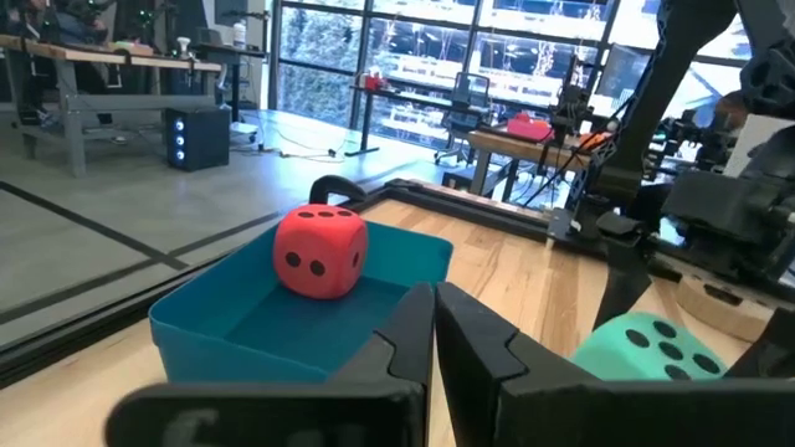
**Question:** If the red die located at (321, 231) were turned to face the turquoise die located at (639, 348), would it be facing to the right or left in the photo?
(1) left
(2) right
**Answer:** (2) right

**Question:** If the camera pans left, will the turquoise die located at (639, 348) drift toward the middle of the frame?
(1) no
(2) yes
**Answer:** (1) no

